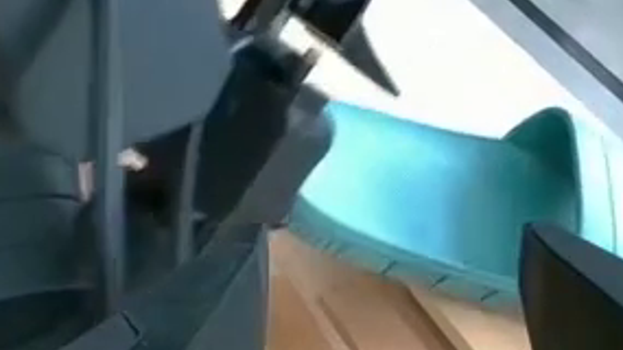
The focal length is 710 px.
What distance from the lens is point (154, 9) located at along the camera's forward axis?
190mm

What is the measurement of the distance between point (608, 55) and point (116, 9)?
7.234ft

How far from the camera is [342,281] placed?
415 millimetres

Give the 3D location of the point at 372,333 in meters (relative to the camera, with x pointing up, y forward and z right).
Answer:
(-0.087, 0.399, 0.034)

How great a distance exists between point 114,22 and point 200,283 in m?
0.119

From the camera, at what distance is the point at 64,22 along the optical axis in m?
0.179

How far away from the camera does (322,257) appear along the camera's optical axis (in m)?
0.423

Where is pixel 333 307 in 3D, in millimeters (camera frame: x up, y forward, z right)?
(-73, 404, 13)

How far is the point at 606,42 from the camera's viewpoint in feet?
7.144

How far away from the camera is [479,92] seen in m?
0.475

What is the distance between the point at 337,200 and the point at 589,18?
214.9 cm

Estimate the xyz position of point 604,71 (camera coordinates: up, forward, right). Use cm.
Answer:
(31.2, 209.2, 88.1)

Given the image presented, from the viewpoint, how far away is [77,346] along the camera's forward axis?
0.070 m

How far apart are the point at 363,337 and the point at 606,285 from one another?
12.76 inches

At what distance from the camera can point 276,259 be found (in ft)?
1.361

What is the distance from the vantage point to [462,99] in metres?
0.466
